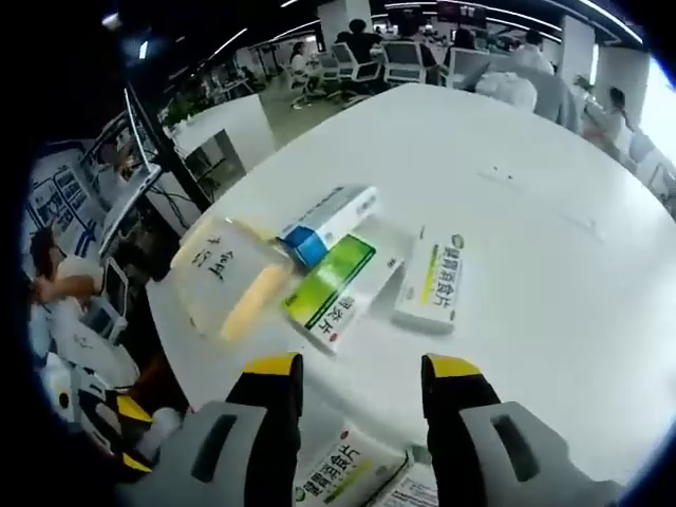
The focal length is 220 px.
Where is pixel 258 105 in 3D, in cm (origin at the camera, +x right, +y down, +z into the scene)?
(-84.5, -127.3, 140.8)

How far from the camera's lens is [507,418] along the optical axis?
47 mm

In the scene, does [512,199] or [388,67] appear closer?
[512,199]

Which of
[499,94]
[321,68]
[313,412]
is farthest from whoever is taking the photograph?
[321,68]

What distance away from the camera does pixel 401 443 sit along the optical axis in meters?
0.156

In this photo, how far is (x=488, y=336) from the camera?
0.201 meters

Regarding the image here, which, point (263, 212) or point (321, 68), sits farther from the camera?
point (321, 68)

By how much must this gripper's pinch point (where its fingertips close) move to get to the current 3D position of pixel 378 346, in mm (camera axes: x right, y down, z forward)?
(8, 35, 88)

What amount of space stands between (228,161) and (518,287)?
86.09 inches

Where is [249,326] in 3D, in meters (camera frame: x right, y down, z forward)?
(-0.133, 0.084, 0.240)

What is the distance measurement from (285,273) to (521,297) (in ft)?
0.959

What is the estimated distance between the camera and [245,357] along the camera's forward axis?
22.2 cm

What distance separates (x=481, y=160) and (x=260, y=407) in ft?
1.590

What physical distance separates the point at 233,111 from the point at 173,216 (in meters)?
0.930

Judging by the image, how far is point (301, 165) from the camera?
1.408ft

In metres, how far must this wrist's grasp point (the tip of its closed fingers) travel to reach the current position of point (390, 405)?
0.102

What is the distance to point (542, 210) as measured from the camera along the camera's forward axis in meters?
0.283

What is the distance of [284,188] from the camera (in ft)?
1.280

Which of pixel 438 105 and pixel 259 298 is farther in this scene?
pixel 438 105

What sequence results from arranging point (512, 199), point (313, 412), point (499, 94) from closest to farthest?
1. point (313, 412)
2. point (512, 199)
3. point (499, 94)

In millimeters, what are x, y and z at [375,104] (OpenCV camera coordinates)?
(52, -507, 613)

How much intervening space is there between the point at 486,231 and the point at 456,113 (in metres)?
0.477

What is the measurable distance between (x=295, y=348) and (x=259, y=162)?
1.956 metres

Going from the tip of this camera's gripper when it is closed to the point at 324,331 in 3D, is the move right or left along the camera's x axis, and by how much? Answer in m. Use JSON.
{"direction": "left", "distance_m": 0.045}

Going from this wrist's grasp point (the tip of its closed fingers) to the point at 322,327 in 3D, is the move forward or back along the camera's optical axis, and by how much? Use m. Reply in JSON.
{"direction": "forward", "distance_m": 0.082}

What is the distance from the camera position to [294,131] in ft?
7.982

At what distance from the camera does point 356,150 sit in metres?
0.431
